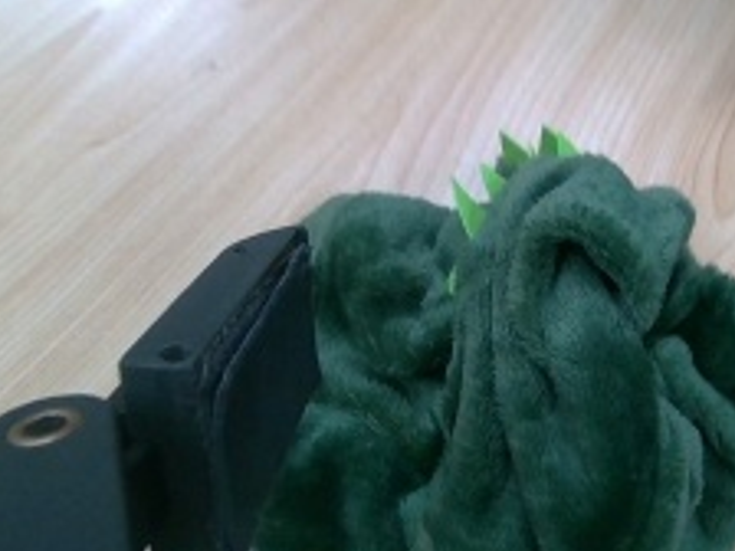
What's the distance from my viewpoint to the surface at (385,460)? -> In camera coordinates, the surface at (385,460) has a depth of 0.190 meters.
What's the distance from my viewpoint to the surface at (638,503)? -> In camera coordinates, the surface at (638,503) has a depth of 0.137 meters.
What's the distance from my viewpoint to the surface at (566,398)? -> In camera coordinates, the surface at (566,398) has a depth of 0.136 meters.
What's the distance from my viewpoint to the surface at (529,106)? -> In camera coordinates, the surface at (529,106) has a depth of 0.284 meters.
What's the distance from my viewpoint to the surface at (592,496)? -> In camera coordinates, the surface at (592,496) has a depth of 0.136 meters.
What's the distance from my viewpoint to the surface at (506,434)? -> In camera coordinates, the surface at (506,434) has a depth of 0.142 meters.
